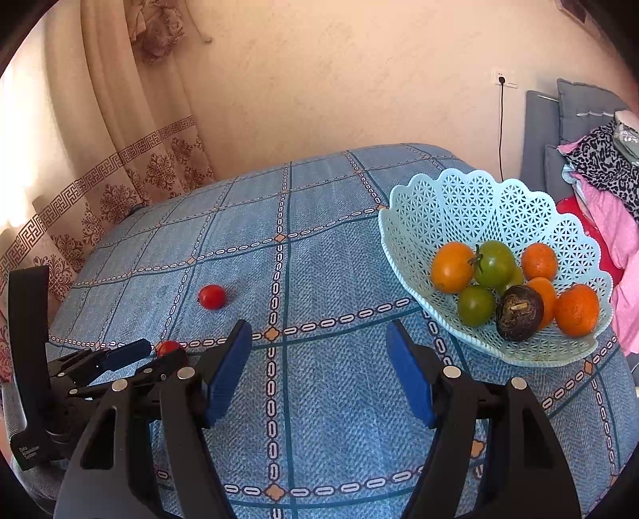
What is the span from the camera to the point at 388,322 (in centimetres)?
18.1

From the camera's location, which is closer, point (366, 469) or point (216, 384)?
point (216, 384)

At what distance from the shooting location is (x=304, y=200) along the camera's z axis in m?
0.34

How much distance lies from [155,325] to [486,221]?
379mm

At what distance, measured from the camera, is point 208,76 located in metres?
0.77

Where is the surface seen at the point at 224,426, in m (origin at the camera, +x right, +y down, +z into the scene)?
(-0.068, 0.121, 0.142)

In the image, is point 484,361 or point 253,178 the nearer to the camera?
point 484,361

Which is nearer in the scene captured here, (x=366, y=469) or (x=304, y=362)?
(x=366, y=469)

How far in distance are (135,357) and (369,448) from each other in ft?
0.70

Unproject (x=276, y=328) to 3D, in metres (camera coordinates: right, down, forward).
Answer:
(-0.034, 0.056, 0.201)

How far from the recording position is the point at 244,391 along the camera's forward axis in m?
0.16

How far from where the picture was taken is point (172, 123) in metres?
0.82

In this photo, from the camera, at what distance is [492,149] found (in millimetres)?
963

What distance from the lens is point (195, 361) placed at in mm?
187

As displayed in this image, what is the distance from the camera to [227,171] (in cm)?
109.6

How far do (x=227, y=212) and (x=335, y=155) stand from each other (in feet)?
0.84

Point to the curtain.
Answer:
(24, 168)

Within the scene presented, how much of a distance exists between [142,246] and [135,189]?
0.37m
